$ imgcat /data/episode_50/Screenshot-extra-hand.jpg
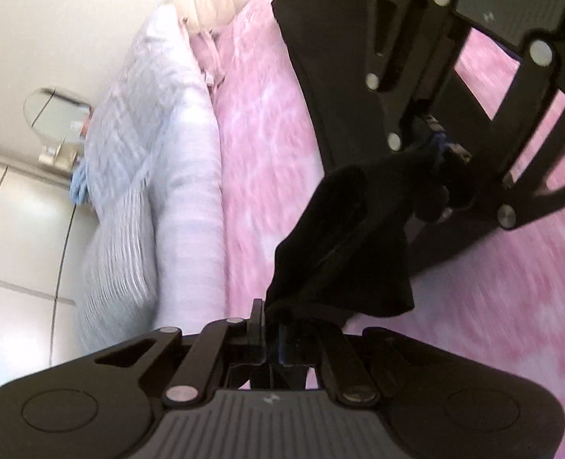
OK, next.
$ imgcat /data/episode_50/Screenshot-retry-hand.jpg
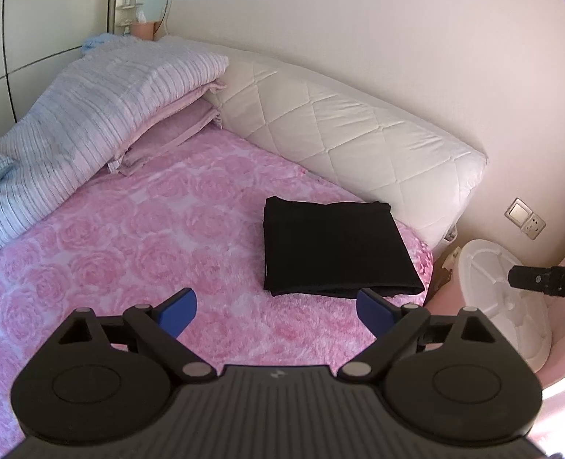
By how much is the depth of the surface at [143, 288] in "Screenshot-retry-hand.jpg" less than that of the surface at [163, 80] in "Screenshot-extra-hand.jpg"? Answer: 8.9 inches
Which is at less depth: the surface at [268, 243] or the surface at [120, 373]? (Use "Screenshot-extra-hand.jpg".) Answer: the surface at [120, 373]
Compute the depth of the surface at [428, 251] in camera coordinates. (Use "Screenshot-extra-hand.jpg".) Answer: about 10.5 inches
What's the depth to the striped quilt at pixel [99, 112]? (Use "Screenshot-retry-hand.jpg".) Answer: about 22.9 inches
